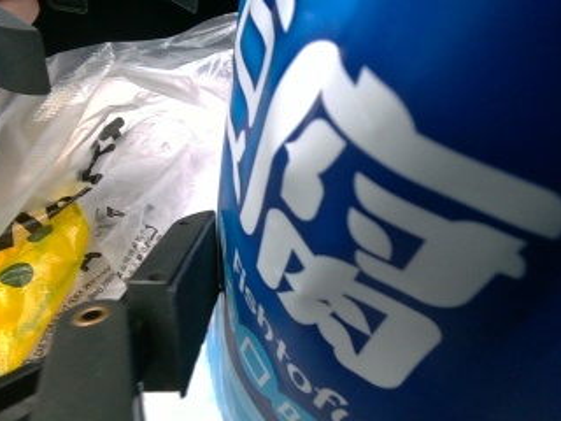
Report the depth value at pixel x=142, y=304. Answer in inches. About 2.6 inches from the camera.
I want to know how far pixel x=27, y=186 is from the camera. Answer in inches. The camera is 6.3 inches from pixel x=27, y=186.
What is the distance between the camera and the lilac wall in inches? The camera can't see the lilac wall from here.
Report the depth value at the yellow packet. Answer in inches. 6.3 inches or so.
